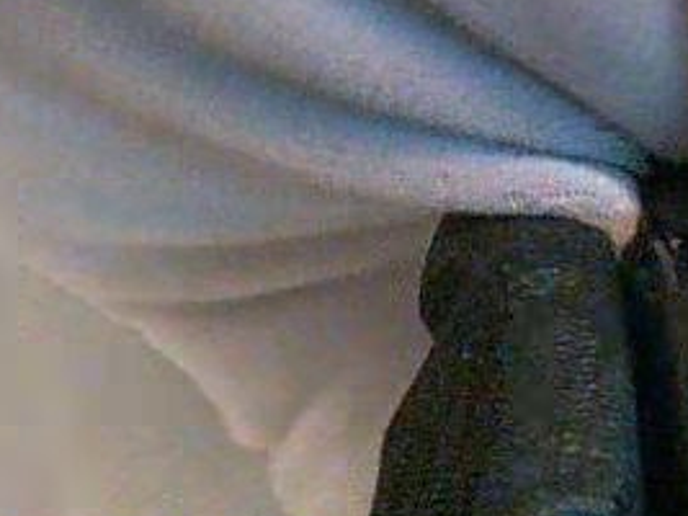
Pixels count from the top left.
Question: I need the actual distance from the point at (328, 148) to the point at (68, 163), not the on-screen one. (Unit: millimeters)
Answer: 23

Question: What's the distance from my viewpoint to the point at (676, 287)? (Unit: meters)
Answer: 0.070

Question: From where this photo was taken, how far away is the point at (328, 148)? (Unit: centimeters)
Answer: 8.2

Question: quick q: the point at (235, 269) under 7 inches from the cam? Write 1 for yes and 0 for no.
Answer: 1

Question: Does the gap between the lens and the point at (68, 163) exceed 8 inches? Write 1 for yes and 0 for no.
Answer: 0

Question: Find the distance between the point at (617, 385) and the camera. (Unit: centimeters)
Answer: 6.5

